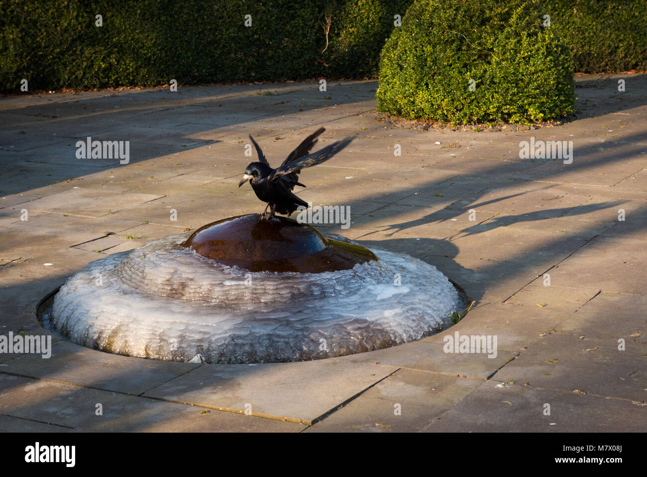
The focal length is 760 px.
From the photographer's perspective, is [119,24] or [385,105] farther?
[119,24]

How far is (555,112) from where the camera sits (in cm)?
1512

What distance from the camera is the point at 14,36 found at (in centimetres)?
1898

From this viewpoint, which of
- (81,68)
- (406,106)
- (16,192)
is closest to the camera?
(16,192)

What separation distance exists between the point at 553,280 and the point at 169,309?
369cm

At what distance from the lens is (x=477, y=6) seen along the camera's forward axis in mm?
14766

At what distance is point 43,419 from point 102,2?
17.3 m

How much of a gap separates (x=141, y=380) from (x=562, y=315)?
3.55 m

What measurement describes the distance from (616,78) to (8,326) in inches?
795

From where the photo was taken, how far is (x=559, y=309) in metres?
6.70

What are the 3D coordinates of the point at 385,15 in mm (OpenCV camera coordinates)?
(1825, -6514, 22312)

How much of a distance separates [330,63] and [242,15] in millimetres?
3011

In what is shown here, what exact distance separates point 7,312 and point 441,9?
11.1m

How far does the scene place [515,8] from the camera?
48.5 feet

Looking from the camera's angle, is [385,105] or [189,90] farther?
[189,90]

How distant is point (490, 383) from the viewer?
5352 mm

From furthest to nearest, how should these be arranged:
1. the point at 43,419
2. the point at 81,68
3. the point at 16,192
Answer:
the point at 81,68 → the point at 16,192 → the point at 43,419

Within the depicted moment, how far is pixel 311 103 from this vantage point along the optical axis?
18.6 meters

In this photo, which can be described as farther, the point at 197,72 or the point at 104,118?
the point at 197,72

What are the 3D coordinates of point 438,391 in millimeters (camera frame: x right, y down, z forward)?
(790, 1047, 5234)

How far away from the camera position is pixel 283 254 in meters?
6.59

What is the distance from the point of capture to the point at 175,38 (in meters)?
20.9

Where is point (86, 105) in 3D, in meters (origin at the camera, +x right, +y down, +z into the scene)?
(-5.64, -3.16, 18.16)
